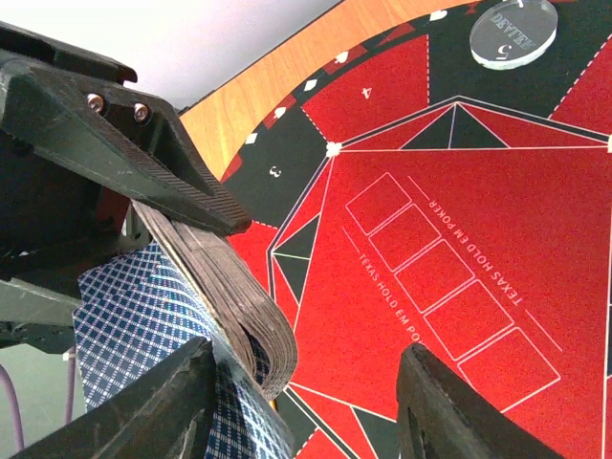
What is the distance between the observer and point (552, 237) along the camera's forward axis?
0.787 feet

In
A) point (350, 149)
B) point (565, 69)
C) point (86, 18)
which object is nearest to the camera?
point (565, 69)

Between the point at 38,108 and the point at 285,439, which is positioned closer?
the point at 285,439

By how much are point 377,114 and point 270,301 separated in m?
0.279

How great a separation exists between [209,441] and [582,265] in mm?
249

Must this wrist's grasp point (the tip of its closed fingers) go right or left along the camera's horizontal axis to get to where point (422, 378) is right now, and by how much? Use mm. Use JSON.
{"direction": "right", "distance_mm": 22}

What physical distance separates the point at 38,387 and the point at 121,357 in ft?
1.531

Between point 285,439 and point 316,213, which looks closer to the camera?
point 285,439

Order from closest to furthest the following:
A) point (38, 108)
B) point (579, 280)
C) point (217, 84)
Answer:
1. point (38, 108)
2. point (579, 280)
3. point (217, 84)

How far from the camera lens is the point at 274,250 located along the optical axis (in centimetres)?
34.5

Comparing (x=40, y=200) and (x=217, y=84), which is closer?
(x=40, y=200)

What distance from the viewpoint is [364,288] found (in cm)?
29.2

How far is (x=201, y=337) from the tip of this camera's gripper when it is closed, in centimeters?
2.8

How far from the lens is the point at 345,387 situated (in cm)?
27.4

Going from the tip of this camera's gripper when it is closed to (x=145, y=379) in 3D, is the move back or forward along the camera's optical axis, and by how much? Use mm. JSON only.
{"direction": "back", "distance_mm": 29}

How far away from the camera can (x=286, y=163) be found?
0.372 m

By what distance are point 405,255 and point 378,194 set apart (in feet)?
0.191

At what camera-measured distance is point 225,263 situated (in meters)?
0.104

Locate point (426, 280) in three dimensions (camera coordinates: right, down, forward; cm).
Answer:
(8.7, 3.8, 27.1)

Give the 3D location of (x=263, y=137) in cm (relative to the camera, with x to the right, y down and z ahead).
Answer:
(-4.5, -9.6, 39.9)

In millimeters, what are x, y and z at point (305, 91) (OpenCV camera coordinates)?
(0, -142, 390)

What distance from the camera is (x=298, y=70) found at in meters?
0.407

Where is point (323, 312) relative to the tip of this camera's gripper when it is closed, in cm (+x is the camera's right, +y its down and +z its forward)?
(1.3, 3.5, 20.6)

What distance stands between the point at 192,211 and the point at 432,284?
20.2cm

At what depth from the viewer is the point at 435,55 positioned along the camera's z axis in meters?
0.325

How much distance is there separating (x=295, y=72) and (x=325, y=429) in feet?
1.137

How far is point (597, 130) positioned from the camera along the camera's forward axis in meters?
0.246
